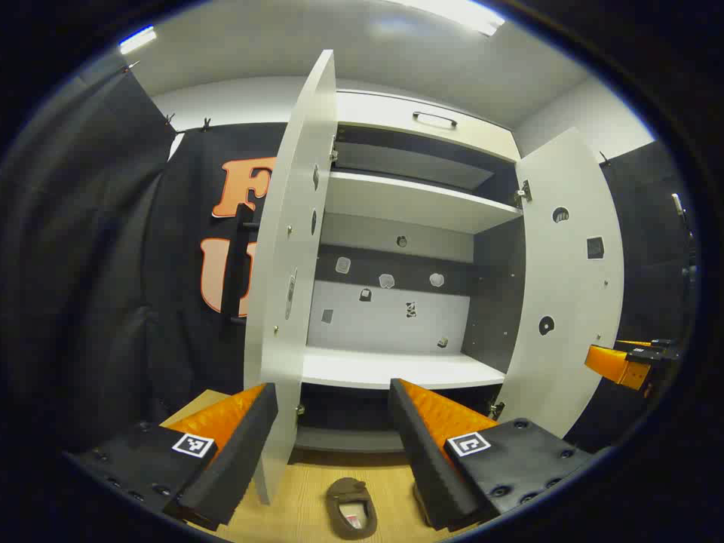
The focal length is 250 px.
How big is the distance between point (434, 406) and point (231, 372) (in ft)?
3.222

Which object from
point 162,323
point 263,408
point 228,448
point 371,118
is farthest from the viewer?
point 162,323

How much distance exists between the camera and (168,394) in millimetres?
692

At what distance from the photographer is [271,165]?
0.849 m

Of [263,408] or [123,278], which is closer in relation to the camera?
[263,408]

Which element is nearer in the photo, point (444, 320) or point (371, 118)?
point (371, 118)

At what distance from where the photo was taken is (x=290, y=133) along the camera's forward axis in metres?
0.198

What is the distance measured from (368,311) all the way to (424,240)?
1.043 ft

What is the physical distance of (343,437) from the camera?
1.496 feet

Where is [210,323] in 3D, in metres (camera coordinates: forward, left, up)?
(0.796, 0.594, -0.236)

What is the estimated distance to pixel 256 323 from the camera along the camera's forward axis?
17.7 cm

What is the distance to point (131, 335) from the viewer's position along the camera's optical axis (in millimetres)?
592

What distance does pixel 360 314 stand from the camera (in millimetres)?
721

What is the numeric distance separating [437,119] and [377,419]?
0.929 metres

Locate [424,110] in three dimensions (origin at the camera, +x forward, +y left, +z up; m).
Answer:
(0.499, -0.187, 0.488)

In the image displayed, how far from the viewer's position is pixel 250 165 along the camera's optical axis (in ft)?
2.745

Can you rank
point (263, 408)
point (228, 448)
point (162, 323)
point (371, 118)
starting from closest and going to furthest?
point (228, 448) → point (263, 408) → point (371, 118) → point (162, 323)

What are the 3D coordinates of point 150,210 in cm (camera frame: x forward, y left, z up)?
(68.7, 86.5, 30.1)

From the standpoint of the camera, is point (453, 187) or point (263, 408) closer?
point (263, 408)

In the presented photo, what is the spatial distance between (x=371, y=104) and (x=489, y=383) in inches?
31.53

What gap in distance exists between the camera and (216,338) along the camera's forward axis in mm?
798

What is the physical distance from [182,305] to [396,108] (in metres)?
1.076

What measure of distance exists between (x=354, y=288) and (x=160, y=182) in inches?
39.21
